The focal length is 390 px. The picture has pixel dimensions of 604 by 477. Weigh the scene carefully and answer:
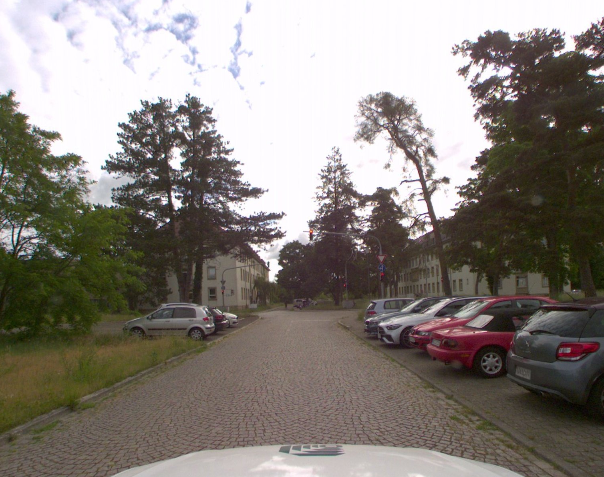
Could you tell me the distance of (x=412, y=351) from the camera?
34.5ft

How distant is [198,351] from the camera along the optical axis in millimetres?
12772

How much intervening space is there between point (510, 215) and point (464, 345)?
12332mm

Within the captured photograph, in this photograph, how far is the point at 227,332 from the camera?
20.4 m

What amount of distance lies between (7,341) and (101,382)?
8792 mm

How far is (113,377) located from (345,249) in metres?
48.6

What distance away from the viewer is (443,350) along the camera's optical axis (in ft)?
23.6

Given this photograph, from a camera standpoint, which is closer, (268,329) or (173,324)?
(173,324)

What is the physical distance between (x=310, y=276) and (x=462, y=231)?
53955mm

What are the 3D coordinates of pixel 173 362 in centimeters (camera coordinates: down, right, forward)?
(340, -356, 1047)

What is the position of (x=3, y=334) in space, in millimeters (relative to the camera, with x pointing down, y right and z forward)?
(3844, -11993, 15389)

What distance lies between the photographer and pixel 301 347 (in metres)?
12.1

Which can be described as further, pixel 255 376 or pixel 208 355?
pixel 208 355

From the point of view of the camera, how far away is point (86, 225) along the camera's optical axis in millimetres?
13994

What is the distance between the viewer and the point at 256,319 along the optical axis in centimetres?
3318

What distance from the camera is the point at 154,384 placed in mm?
7355

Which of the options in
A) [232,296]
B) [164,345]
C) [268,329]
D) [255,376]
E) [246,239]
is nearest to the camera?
[255,376]

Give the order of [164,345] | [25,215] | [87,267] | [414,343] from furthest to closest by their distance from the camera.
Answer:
[87,267] → [25,215] → [164,345] → [414,343]

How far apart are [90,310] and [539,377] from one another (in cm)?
1426

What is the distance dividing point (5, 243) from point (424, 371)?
1557cm

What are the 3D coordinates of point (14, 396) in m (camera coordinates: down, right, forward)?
(2.58, -4.77, 6.18)

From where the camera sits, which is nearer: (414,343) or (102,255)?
(414,343)

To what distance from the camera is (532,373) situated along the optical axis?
16.0 feet
